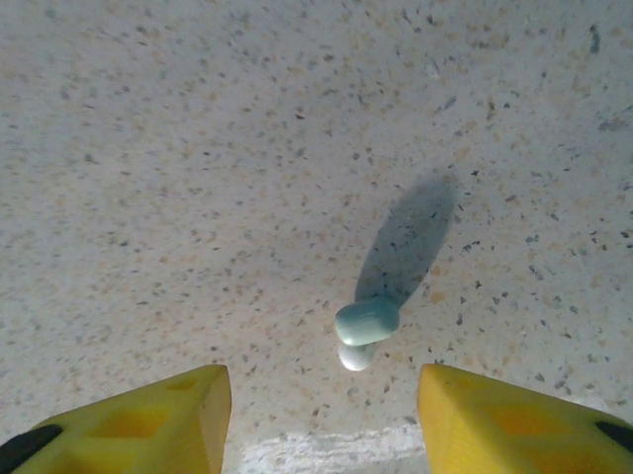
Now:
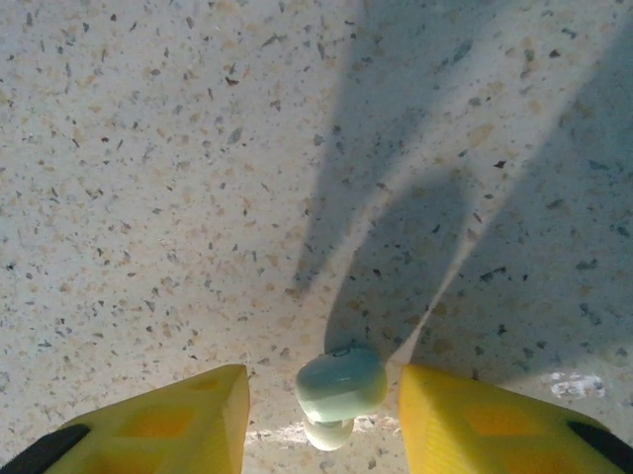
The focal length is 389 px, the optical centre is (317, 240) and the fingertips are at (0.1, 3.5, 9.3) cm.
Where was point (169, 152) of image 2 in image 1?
[252, 162]
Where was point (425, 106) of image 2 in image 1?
[427, 135]
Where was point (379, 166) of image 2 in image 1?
[396, 173]
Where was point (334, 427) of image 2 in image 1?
[361, 351]
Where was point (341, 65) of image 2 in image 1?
[373, 109]
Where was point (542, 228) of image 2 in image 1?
[502, 214]
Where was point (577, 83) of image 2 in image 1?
[521, 123]
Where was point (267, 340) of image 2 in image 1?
[314, 295]
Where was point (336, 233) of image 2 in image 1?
[366, 218]
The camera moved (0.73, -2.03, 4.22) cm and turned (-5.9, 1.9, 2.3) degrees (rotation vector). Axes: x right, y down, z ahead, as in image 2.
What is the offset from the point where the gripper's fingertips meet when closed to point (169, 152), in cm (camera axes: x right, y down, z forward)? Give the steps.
In image 1: (252, 162)
Lens distortion: small
With the camera's turn undone = (252, 162) rotated by (5.9, -1.9, -2.3) degrees = (233, 122)
Shift in x = 233 − 169 = 64 px
Pixels from centre = 233 − 317 = -84 px
Depth = (focal length × move right − pixels from centre × move ahead) / shift = (389 × 0.73 − (-84) × 4.22) / 64 = (283.97 − (-354.48)) / 64 = 638.45 / 64 = 10.0 cm
Right of the camera = (x − centre x) × depth / focal length = (169 − 317) × 10.0 / 389 = -3.8 cm
Down from the camera = (y − centre y) × depth / focal length = (152 − 240) × 10.0 / 389 = -2.3 cm
From the fingertips = (right, down, depth) − fingertips = (-3.8, -2.3, 10.0) − (0.1, 3.5, 9.3) = (-3.9, -5.8, 0.7) cm
Between the fingers? no
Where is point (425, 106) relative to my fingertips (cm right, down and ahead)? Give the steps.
In image 1: (427, 135)
Lens distortion: small
With the camera's turn undone = (427, 135) rotated by (5.9, -1.9, -2.3) degrees = (412, 88)
Shift in y = 88 − 106 = -18 px
Pixels from centre = 88 − 240 = -152 px
Depth = (focal length × move down − pixels from centre × move ahead) / shift = (389 × (-2.03) − (-152) × 4.22) / (-18) = (-789.67 − (-641.44)) / (-18) = -148.23 / (-18) = 8.2 cm
Right of the camera = (x − centre x) × depth / focal length = (425 − 317) × 8.2 / 389 = 2.3 cm
Down from the camera = (y − centre y) × depth / focal length = (106 − 240) × 8.2 / 389 = -2.8 cm
From the fingertips = (right, down, depth) − fingertips = (2.3, -2.8, 8.2) − (0.1, 3.5, 9.3) = (2.2, -6.3, -1.1) cm
Between the fingers? no
